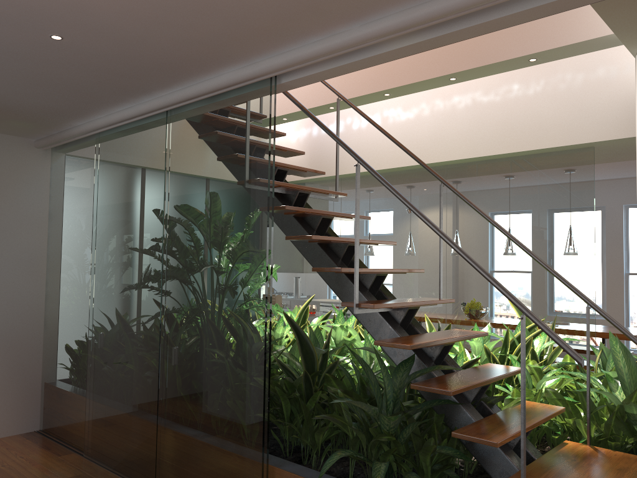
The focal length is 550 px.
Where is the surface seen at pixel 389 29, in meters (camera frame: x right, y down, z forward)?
(0.28, -0.82, 2.15)

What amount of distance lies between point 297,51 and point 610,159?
10.4ft

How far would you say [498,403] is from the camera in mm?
2954

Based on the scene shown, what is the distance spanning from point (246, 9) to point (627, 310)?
777 centimetres

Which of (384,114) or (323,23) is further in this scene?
(384,114)

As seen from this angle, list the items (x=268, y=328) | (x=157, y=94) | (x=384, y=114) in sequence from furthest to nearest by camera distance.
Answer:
(x=384, y=114)
(x=157, y=94)
(x=268, y=328)

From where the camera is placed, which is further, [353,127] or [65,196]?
[353,127]

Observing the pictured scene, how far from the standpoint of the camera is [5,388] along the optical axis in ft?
14.0

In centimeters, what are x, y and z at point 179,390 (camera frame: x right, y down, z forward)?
(-79, 86, 312)

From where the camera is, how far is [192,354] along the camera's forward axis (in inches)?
120

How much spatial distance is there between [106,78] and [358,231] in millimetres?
1599

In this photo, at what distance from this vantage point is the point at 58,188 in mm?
4427

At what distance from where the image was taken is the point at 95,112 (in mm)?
3638

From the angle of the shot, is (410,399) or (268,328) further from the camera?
(410,399)

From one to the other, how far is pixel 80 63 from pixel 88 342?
201 cm

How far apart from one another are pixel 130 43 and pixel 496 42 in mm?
2340

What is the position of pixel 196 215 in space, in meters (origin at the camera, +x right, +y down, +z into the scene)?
(-0.68, -0.13, 3.09)

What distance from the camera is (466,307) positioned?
464 centimetres

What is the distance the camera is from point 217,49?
2.54 metres

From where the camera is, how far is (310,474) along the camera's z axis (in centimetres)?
262

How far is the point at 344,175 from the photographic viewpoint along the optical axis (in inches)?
215

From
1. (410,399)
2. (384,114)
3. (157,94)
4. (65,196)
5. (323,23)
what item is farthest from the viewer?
(384,114)

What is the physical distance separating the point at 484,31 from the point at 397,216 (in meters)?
3.08
